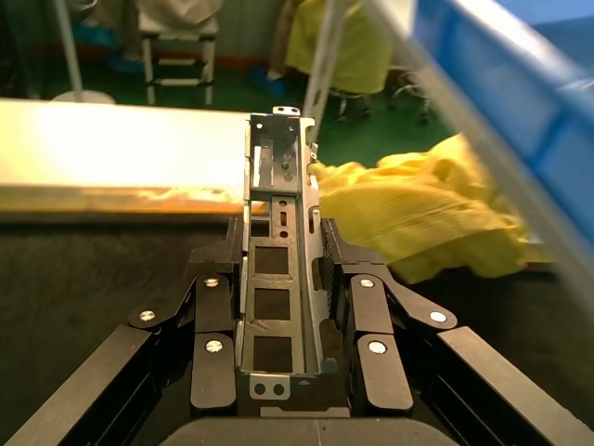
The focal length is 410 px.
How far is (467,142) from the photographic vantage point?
27.9cm

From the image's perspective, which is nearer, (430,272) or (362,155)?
(430,272)

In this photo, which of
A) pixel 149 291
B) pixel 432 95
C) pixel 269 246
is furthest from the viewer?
pixel 149 291

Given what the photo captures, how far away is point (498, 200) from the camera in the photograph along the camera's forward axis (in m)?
0.614

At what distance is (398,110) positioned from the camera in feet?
8.297

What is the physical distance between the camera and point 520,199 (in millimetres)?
235

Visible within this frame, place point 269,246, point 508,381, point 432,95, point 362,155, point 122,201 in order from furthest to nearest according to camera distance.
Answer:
1. point 362,155
2. point 122,201
3. point 432,95
4. point 269,246
5. point 508,381

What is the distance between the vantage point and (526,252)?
57.8cm

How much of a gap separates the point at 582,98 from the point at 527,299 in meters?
0.508

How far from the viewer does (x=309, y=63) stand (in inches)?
86.30

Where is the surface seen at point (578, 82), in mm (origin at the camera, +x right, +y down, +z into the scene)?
(128, -64, 196)

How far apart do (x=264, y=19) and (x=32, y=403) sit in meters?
2.523

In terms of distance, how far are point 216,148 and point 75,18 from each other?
2009mm

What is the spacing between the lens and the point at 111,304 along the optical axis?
39.2cm

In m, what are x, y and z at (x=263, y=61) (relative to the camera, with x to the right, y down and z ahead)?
(-0.223, -1.044, 2.619)

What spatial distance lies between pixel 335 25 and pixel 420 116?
213.6 centimetres

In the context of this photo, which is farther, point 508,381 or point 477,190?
point 477,190

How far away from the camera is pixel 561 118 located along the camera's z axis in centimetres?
20.4

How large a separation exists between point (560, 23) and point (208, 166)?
0.442 meters

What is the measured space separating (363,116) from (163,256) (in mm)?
2115

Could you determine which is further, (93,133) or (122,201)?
(93,133)

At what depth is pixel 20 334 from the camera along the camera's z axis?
0.351 metres

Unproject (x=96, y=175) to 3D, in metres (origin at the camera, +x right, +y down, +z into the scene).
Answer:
(-0.282, -0.067, 0.544)
